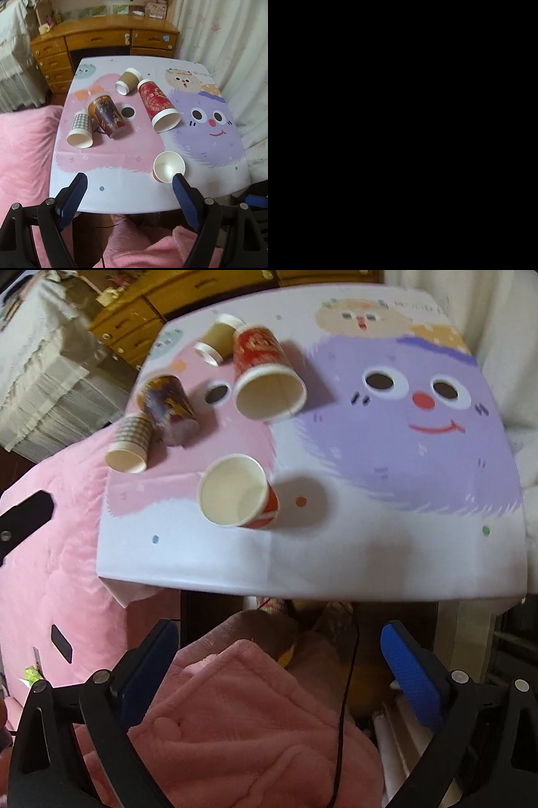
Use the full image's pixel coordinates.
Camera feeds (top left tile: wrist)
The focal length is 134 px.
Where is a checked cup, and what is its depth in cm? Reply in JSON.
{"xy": [80, 130], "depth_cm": 32.6}
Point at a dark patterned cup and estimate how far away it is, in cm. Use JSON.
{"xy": [106, 114], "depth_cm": 35.0}
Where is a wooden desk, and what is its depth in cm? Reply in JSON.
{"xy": [102, 43], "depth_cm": 81.7}
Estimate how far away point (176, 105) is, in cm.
46.1
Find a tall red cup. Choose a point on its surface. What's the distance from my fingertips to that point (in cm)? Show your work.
Where the fingertips would meet: at (130, 171), depth ≈ 13.1 cm
Tall red cup: at (158, 105), depth ≈ 35.7 cm
Forward = object depth - fingertip depth = 35.7 - 13.1 = 22.6 cm
Right of the fingertips ≈ 7.6 cm
Down from the fingertips ≈ -12.0 cm
Distance = sqrt(forward^2 + right^2 + down^2) = sqrt(22.6^2 + 7.6^2 + (-12.0)^2) = 26.7 cm
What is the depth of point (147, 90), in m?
0.396
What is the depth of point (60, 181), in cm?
33.2
